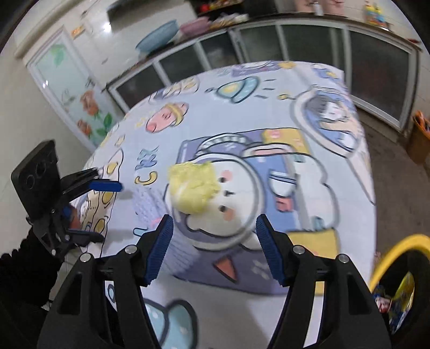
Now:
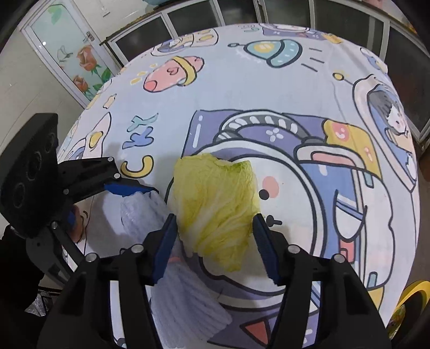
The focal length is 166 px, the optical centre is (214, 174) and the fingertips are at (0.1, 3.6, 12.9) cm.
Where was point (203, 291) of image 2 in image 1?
[183, 243]
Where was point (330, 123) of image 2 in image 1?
[267, 131]
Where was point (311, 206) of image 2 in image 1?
[252, 180]
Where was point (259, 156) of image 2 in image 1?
[220, 160]
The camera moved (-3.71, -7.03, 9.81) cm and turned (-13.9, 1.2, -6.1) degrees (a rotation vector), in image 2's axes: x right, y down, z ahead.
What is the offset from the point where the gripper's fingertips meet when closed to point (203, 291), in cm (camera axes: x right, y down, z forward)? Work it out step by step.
Match in image 1: (183, 243)
Lens distortion: too large to triangulate
Estimated depth ≈ 11.0 cm
Right of the camera ≈ -1.0 cm
Down from the camera ≈ 9.5 cm
Offset = (right, down, depth) - fingertips = (-1.0, 9.5, 11.0) - (0.1, 3.6, 12.9) = (-1.1, 5.9, -1.9) cm
Between the fingers? no
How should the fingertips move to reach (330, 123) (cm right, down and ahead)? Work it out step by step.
Match in image 1: (267, 131)
Lens distortion: too large to triangulate
Estimated depth ≈ 15.6 cm
Right of the camera ≈ 13.9 cm
Down from the camera ≈ -6.2 cm
Offset = (right, down, depth) - fingertips = (13.9, -6.2, 15.6) - (0.1, 3.6, 12.9) = (13.8, -9.8, 2.7) cm
Between the fingers? no
